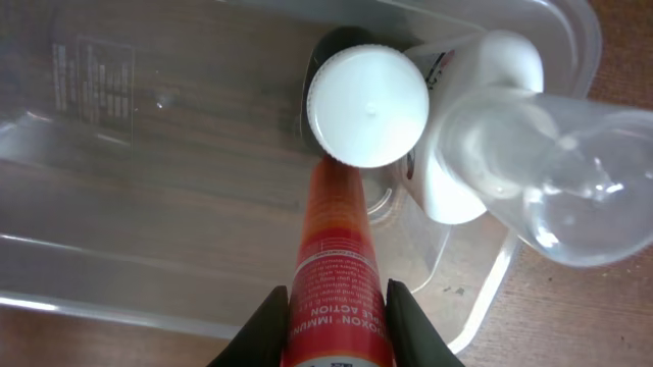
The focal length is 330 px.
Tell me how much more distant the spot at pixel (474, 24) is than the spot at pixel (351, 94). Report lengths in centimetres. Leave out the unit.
10.1
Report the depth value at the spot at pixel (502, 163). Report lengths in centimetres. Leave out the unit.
7.2
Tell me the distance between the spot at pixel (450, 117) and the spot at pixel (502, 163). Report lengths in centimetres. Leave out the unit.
2.9
